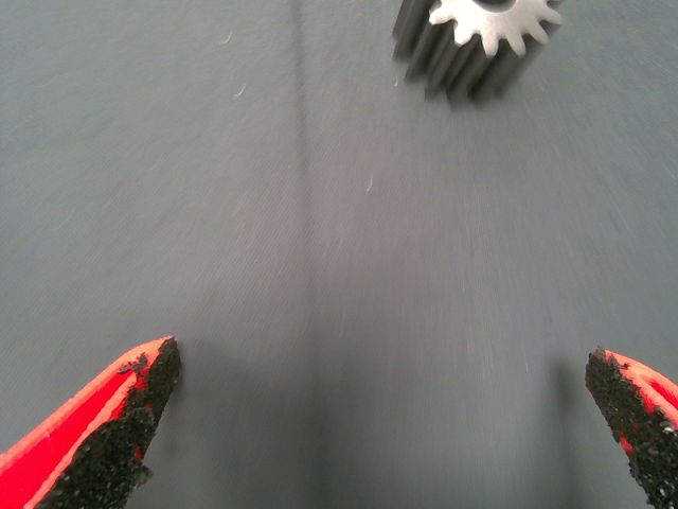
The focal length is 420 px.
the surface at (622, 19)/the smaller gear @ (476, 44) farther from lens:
the surface at (622, 19)
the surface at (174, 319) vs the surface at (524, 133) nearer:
the surface at (174, 319)
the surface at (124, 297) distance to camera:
11 cm
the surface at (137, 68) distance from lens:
12 cm
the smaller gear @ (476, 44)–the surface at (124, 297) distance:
12 cm
